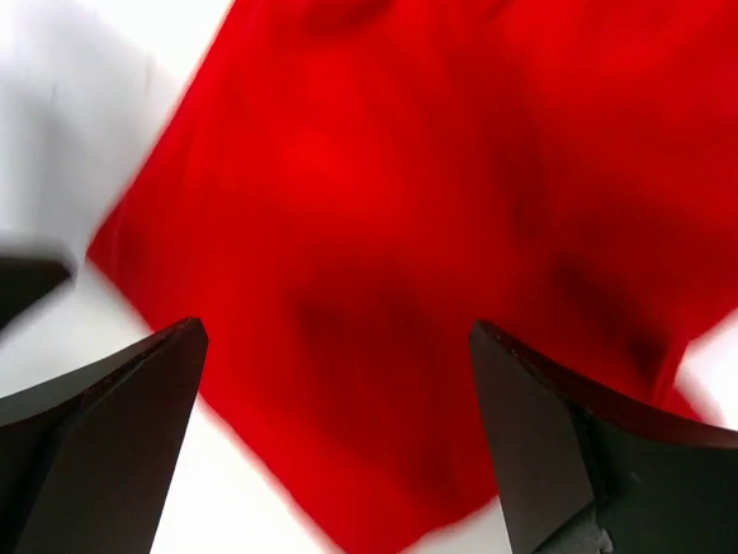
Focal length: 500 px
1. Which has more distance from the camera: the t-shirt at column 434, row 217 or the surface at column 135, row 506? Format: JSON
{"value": "t-shirt at column 434, row 217"}
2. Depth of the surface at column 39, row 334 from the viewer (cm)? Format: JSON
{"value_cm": 30.2}
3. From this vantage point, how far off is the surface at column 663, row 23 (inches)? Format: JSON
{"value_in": 6.0}
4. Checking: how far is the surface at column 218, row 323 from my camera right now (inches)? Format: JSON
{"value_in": 9.5}
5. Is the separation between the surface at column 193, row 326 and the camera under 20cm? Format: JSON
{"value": true}
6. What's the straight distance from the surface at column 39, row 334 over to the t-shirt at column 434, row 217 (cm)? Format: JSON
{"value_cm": 26.3}
